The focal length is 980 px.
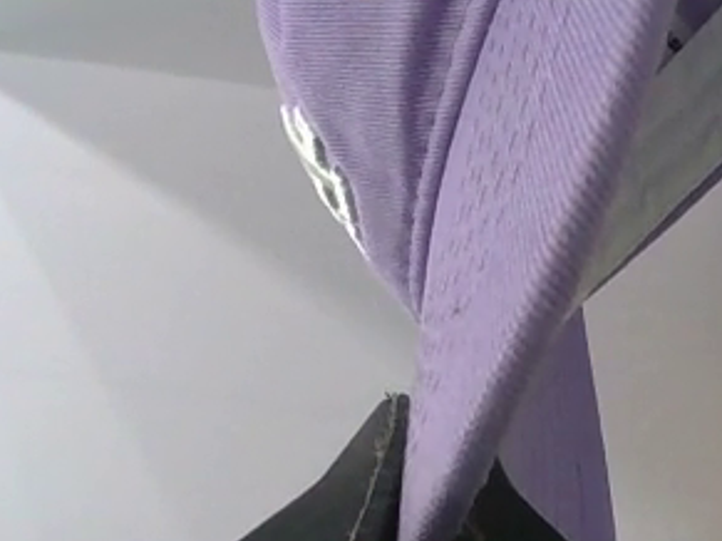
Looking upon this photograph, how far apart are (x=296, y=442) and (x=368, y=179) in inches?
30.30

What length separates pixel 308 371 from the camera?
2.980ft

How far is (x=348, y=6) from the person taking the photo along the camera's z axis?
147 mm

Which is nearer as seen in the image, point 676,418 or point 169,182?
point 676,418

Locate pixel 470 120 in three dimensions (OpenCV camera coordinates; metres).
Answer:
(0.014, -0.019, 0.122)

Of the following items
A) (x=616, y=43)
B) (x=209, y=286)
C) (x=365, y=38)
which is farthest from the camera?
(x=209, y=286)

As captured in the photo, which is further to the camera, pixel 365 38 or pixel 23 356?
pixel 23 356

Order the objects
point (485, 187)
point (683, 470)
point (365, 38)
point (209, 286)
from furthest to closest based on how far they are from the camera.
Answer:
1. point (209, 286)
2. point (683, 470)
3. point (365, 38)
4. point (485, 187)

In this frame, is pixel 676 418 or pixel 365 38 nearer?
pixel 365 38

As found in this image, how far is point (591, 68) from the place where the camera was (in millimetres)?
93

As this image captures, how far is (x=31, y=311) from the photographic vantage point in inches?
37.27

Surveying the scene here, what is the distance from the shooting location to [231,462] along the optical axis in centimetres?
90.1

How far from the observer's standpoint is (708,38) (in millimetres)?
167

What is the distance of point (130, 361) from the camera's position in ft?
3.045

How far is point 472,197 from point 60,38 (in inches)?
35.23

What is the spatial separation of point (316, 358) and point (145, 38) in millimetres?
328

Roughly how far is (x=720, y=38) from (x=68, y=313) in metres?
0.848

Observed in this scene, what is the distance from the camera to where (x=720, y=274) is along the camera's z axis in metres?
0.889

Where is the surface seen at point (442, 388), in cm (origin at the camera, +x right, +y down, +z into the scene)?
(0.9, 1.2, 10.1)

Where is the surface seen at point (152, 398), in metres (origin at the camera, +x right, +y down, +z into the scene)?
(-0.190, 0.119, 0.920)

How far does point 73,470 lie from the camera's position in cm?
91.5

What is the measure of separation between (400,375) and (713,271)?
1.019 feet

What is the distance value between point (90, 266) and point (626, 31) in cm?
90.3
